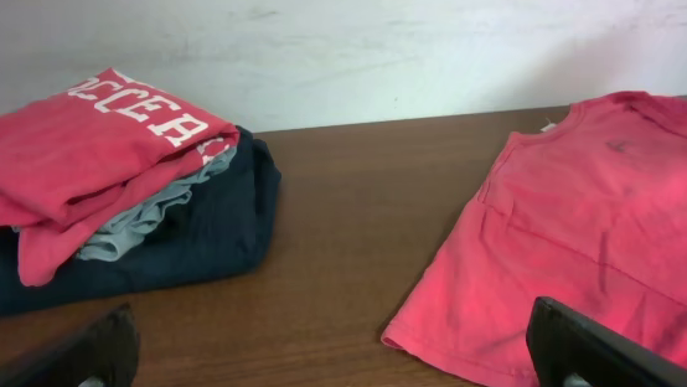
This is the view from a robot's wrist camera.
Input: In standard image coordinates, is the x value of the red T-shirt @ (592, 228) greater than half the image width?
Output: Yes.
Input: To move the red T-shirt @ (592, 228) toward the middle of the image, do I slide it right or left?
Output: Left.
